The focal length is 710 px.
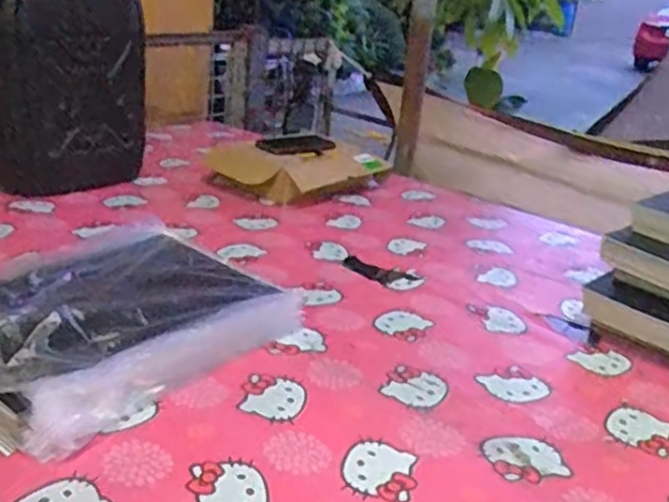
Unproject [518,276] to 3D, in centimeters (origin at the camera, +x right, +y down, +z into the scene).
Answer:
(30.5, 4.3, 117.4)

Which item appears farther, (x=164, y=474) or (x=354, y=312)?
(x=354, y=312)

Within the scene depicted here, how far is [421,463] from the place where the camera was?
27.65 inches

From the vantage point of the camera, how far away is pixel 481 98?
244.9 cm

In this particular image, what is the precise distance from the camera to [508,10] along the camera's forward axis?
2.561 metres

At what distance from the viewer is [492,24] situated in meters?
2.556

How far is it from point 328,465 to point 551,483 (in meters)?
0.217

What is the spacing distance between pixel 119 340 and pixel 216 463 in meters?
0.177

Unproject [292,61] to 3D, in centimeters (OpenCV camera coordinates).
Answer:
(-13.7, -61.8, 231.5)

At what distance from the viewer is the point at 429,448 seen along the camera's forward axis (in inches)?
28.49

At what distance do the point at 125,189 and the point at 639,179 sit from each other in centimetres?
141.9

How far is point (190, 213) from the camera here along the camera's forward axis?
1.353m

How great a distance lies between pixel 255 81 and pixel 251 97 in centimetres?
5.4

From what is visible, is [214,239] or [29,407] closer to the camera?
[29,407]

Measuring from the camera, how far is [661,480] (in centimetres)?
70.9

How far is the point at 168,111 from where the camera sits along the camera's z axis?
6.171 feet

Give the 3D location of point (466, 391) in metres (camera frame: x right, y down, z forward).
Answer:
(0.155, 0.164, 0.832)

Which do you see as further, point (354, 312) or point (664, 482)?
point (354, 312)

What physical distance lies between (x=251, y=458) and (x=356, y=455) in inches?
4.08

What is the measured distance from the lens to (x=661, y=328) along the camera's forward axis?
97.3 centimetres

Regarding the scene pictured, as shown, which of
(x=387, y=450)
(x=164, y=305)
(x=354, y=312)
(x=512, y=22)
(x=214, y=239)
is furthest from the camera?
(x=512, y=22)

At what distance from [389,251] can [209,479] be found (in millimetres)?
642

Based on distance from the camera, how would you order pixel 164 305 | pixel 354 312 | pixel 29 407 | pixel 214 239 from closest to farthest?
pixel 29 407 < pixel 164 305 < pixel 354 312 < pixel 214 239
